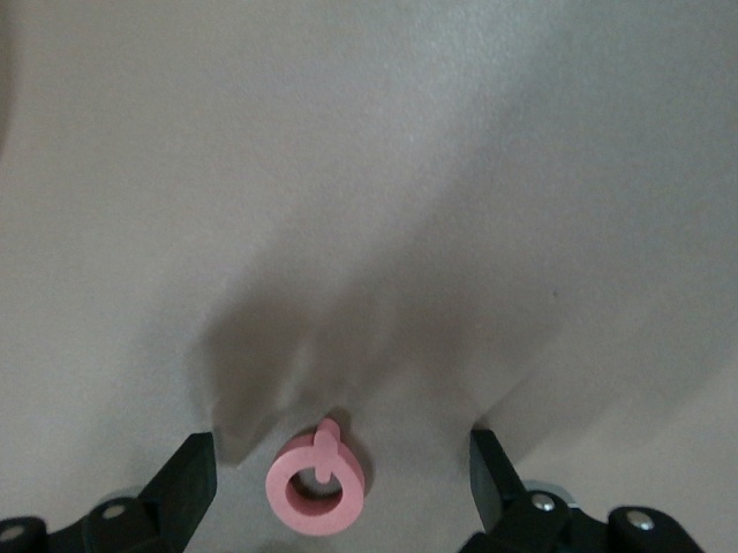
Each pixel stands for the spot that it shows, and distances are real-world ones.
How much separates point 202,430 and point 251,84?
11.3cm

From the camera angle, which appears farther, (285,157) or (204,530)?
(204,530)

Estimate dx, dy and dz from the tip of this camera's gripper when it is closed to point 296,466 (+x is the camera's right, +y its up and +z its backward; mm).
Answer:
(-13, -1, 21)

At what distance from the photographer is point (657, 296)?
5.13 inches

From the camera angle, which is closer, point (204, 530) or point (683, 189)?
point (683, 189)

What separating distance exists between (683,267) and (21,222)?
0.673ft

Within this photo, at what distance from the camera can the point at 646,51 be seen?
0.119 m

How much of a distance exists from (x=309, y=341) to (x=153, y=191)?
0.067m

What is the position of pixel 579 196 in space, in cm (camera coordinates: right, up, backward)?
(6.0, 2.4, -12.7)

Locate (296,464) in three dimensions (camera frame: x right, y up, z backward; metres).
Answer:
(-0.024, -0.060, -0.143)

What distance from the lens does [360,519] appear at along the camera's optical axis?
0.500ft

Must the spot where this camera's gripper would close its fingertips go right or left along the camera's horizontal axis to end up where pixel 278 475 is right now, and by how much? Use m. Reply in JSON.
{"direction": "left", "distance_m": 0.019}

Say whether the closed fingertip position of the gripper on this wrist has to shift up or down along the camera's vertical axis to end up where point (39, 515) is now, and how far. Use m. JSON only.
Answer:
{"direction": "down", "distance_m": 0.028}

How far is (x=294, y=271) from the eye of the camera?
13.8 cm

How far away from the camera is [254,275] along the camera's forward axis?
0.140m

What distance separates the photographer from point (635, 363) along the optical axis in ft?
0.441

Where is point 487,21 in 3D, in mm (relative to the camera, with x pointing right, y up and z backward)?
(32, 71, -121)

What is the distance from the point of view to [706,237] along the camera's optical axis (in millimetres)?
126

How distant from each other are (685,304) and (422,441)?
9.0 centimetres

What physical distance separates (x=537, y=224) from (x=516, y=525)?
79 millimetres

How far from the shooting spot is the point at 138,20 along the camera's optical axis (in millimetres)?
129

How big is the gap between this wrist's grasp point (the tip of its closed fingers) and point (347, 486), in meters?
0.023

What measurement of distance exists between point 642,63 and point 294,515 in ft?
0.560

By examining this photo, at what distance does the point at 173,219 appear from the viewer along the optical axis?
5.46 inches
